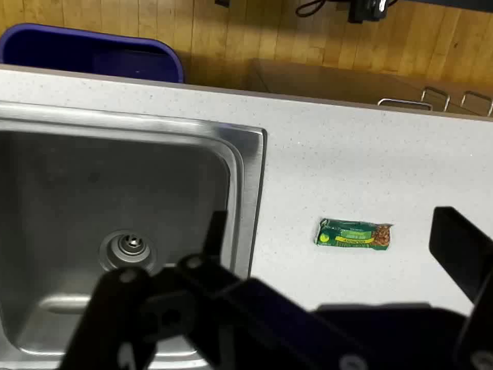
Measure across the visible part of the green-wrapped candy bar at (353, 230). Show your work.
True size: about 4.2 cm
Edge pixels: (352, 246), (354, 221)
Size in pixels = sqrt((354 - 352)^2 + (246 - 221)^2) = 25 px
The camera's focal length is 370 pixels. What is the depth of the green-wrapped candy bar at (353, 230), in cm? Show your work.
Distance = focal length * true size / size in pixels = 370 * 4.2 / 25 = 62.2 cm
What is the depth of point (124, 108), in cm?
50.5
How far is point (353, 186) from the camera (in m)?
0.59
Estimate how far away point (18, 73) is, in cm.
47.3
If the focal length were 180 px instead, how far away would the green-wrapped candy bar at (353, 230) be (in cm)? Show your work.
Distance = focal length * true size / size in pixels = 180 * 4.2 / 25 = 30.2 cm
